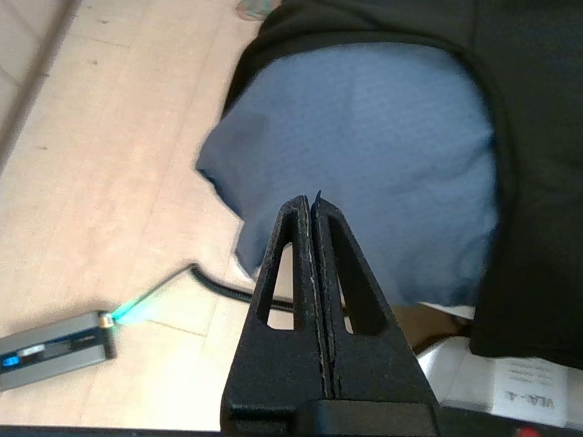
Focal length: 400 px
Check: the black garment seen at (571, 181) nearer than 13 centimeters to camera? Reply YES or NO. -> NO.
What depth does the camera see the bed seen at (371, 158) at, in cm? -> I'd say 32.6 centimeters.
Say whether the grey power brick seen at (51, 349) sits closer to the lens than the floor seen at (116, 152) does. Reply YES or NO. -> YES.
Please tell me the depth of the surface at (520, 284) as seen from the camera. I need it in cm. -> It's roughly 35.7 centimeters from the lens.
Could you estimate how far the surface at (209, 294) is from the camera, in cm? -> Depth: 86.6 centimeters.
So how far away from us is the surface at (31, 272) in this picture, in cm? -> I'd say 87.7 centimeters.
